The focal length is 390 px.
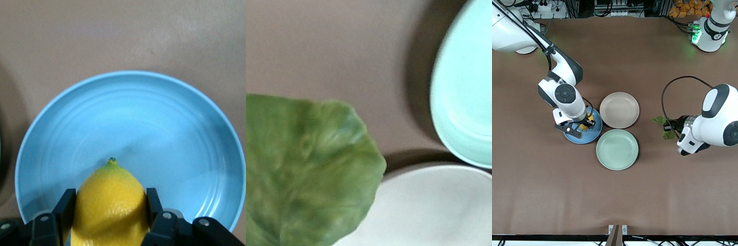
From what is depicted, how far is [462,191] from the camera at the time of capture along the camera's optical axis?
0.40m

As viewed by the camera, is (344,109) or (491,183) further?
(491,183)

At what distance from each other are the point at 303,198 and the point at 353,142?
0.03m

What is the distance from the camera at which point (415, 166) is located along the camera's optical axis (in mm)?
358

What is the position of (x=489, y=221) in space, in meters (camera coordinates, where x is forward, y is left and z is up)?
(0.428, -0.130, -0.108)

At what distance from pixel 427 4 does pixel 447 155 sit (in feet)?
0.49

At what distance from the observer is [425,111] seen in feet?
1.12

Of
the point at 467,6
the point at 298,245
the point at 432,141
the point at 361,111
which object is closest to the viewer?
the point at 298,245

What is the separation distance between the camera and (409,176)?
14.04 inches

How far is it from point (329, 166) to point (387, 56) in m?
0.16

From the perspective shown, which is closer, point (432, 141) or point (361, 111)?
point (361, 111)

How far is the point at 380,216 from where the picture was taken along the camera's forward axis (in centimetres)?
38.4

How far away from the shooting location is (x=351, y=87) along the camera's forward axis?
0.31 meters

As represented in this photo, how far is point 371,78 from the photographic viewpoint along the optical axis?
12.11 inches

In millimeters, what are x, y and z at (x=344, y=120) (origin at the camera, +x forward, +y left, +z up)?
(159, 10, 1)

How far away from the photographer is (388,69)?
30.8 centimetres

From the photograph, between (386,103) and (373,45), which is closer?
(373,45)

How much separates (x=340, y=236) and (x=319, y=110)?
5.2cm

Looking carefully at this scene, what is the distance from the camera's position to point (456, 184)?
38.6 cm

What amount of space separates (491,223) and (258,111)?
344 mm

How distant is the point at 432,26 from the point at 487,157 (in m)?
0.14

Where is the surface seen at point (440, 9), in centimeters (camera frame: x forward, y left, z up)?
(29.3, -5.1, 8.1)

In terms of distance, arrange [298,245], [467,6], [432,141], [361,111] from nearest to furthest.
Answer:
[298,245], [467,6], [361,111], [432,141]
